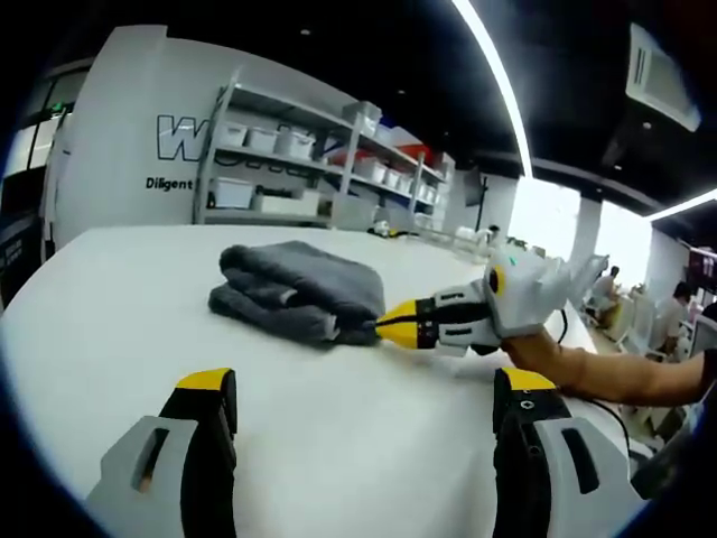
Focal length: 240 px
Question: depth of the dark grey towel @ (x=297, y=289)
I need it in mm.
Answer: Roughly 250 millimeters.

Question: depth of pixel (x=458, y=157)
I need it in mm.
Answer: Roughly 5125 millimeters.

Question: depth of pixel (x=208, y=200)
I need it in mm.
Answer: Roughly 1825 millimeters.

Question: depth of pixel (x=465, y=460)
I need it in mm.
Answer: Roughly 116 millimeters.

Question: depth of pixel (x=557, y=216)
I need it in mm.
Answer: Roughly 4116 millimeters.

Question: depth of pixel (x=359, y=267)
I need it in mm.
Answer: Roughly 374 millimeters.

